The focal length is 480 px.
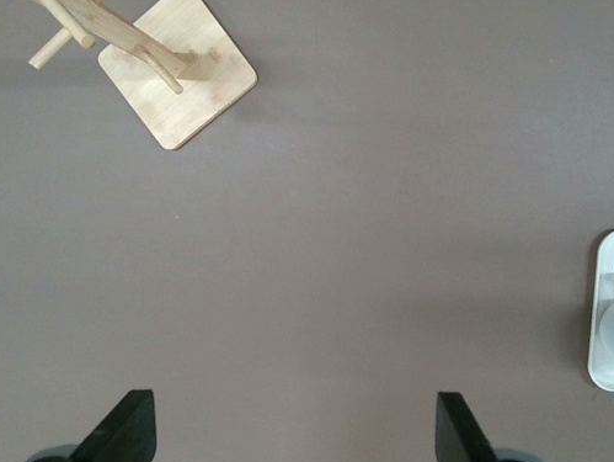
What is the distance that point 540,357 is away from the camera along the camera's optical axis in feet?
2.080

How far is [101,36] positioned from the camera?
0.443 m

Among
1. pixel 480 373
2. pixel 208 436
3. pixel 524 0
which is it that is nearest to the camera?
pixel 524 0

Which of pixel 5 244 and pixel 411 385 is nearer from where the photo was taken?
pixel 411 385

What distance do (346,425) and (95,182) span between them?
19.48 inches

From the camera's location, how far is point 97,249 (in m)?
0.690

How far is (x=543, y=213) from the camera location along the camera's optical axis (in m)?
0.615

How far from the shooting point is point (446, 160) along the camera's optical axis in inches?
24.55

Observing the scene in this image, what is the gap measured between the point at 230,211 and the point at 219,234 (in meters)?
0.036

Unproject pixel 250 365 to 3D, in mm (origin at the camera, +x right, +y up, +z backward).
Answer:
(-80, -192, -682)

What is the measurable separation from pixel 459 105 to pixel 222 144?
0.320 m

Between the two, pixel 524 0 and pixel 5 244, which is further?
pixel 5 244

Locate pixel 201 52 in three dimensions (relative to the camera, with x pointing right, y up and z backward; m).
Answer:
(-0.139, 0.235, -0.636)

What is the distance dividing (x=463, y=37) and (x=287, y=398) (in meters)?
0.544

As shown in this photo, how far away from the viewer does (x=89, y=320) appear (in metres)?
0.702

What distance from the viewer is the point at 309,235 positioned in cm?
65.4

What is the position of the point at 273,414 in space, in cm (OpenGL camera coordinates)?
(-4.8, -26.5, -68.5)

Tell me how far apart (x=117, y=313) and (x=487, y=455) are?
66.6 centimetres

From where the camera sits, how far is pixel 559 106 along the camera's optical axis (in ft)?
1.969

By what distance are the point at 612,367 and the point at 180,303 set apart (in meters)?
0.602

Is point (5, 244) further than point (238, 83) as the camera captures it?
Yes

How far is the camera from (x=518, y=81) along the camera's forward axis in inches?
23.74

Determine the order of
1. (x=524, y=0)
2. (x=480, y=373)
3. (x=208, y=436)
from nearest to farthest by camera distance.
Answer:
(x=524, y=0) < (x=480, y=373) < (x=208, y=436)
